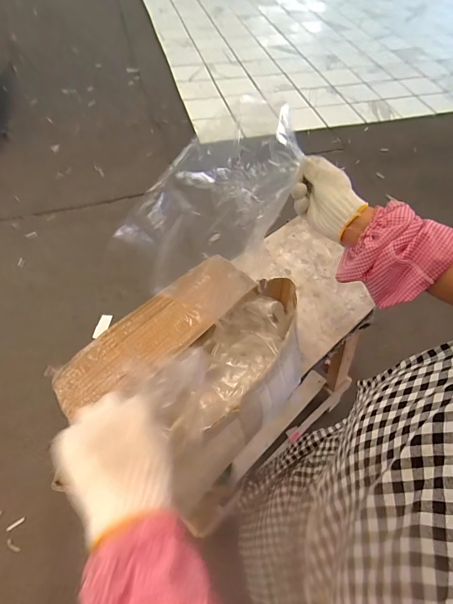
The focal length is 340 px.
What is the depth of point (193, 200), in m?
0.381
